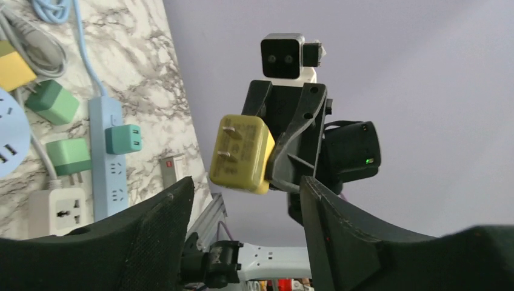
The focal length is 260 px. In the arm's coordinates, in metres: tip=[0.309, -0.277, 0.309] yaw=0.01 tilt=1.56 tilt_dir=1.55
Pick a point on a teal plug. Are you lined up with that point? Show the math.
Teal plug: pixel (123, 134)
Spot straight below the gripper: (246, 181)
Error right in the picture ≈ 0.110 m, after correcting for the viewing angle (in raw pixels, the point is left of the landing spot)
Error up in the picture ≈ 0.182 m
Picture right, in the arm's axes = (cos(yaw), sin(yaw)) = (cos(0.01), sin(0.01)) = (1.000, 0.010)
Picture up, in the arm's axes = (-sin(yaw), cos(yaw)) = (-0.010, 1.000)
Move = error right · picture right + error up · picture up = 0.110 · (1.000, 0.010) + 0.182 · (-0.010, 1.000) = (0.108, 0.183) m
Goal = tip + move = (0.309, -0.277) + (0.108, 0.183) = (0.417, -0.094) m
Distance to move = √(0.108² + 0.183²) = 0.212 m
Lined up (within 0.02 m)? 0.212 ≥ 0.02, so no
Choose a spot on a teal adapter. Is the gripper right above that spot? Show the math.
Teal adapter: pixel (52, 102)
Spot straight below the gripper: (246, 181)
Error right in the picture ≈ 0.023 m, after correcting for the viewing angle (in raw pixels, the point is left of the landing spot)
Error up in the picture ≈ 0.171 m
Picture right, in the arm's axes = (cos(yaw), sin(yaw)) = (cos(0.01), sin(0.01)) = (1.000, 0.010)
Picture up, in the arm's axes = (-sin(yaw), cos(yaw)) = (-0.010, 1.000)
Move = error right · picture right + error up · picture up = 0.023 · (1.000, 0.010) + 0.171 · (-0.010, 1.000) = (0.021, 0.171) m
Goal = tip + move = (0.309, -0.277) + (0.021, 0.171) = (0.330, -0.106) m
Distance to move = √(0.021² + 0.171²) = 0.172 m
Lined up (within 0.02 m)? 0.172 ≥ 0.02, so no
